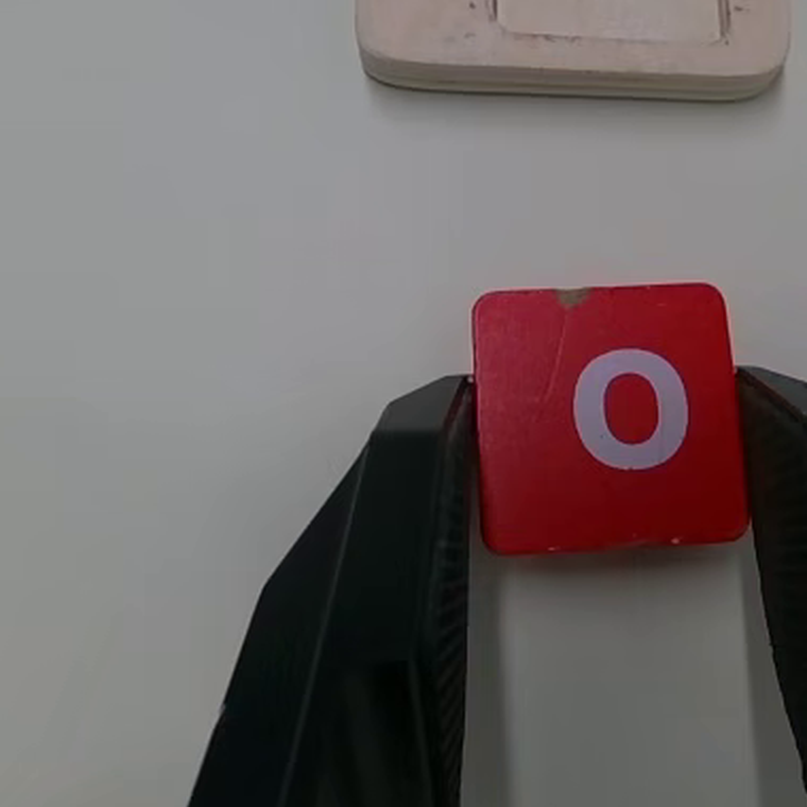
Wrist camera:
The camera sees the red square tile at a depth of 92 mm.
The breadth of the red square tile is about 28 mm.
